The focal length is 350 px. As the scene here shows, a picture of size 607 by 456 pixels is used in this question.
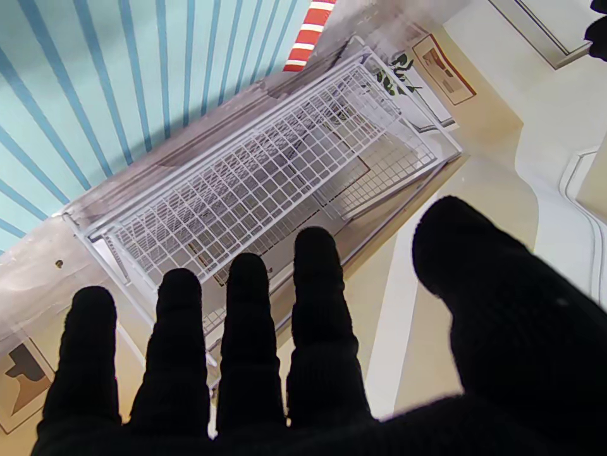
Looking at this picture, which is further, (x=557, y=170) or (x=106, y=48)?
(x=557, y=170)

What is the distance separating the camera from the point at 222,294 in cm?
51.4

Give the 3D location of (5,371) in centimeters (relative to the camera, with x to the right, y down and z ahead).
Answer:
(-44.5, 21.5, 45.8)

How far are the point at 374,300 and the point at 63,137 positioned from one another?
19.69 inches

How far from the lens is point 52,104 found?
15.2cm

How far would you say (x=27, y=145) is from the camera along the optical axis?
0.16 meters

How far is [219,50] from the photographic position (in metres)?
0.22

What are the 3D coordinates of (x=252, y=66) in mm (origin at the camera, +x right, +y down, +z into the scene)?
(-42, -130, 277)

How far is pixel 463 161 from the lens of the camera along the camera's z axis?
15.21 inches

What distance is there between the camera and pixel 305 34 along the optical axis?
0.914 ft

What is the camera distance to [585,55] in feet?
2.57

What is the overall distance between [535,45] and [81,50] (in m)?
0.94

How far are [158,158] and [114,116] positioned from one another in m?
0.09

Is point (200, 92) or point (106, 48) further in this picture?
point (200, 92)

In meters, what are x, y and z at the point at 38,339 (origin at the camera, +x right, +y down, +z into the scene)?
(-0.399, 0.169, 0.472)

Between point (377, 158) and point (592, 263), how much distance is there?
42.1 centimetres

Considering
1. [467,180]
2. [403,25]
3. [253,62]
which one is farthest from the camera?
[467,180]

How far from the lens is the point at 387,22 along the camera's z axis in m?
0.45

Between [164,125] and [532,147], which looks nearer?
[164,125]

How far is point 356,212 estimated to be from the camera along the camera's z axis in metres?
0.62

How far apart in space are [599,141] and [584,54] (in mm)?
181

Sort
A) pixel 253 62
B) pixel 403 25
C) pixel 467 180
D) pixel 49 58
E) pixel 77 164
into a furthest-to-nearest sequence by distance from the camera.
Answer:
pixel 467 180
pixel 403 25
pixel 253 62
pixel 77 164
pixel 49 58

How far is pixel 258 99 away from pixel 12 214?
0.23m
